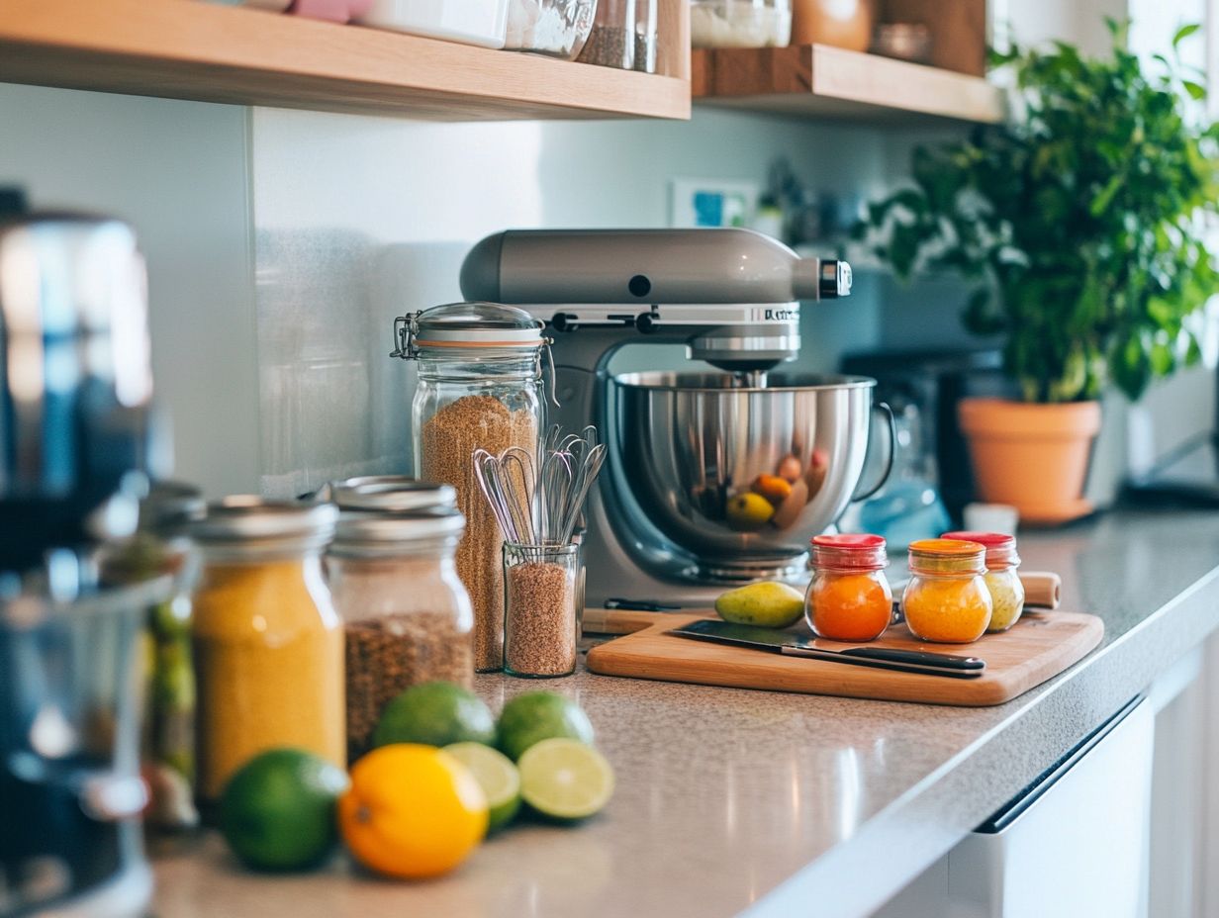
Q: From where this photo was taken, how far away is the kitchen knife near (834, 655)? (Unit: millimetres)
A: approximately 1888 millimetres
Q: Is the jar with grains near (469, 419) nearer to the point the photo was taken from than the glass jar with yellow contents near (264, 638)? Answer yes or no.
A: no
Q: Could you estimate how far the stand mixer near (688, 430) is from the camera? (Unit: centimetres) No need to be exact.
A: approximately 216 centimetres
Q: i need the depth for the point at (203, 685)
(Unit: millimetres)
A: approximately 1559 millimetres
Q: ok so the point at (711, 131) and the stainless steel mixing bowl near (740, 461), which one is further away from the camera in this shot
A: the point at (711, 131)
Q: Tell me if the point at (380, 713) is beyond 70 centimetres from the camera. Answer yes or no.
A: yes
